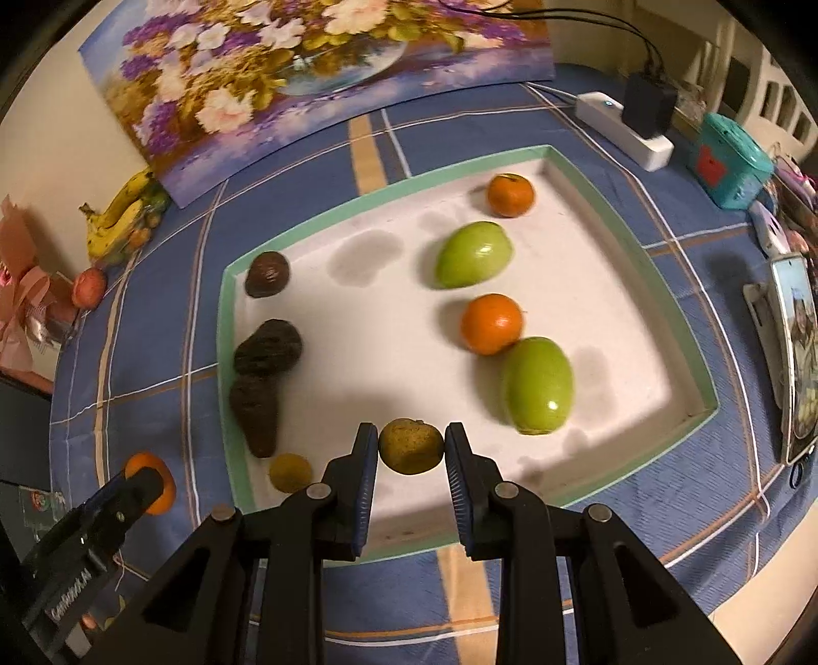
After rotating the image 180 degrees, does the small dull greenish-brown fruit at (410, 446) appear to the left of the big green fruit at (538, 377)?
no
If someone who confuses left with right were asked to point at the object on the left here, which would they point at, the small dull greenish-brown fruit at (410, 446) or the big green fruit at (538, 377)?
the big green fruit
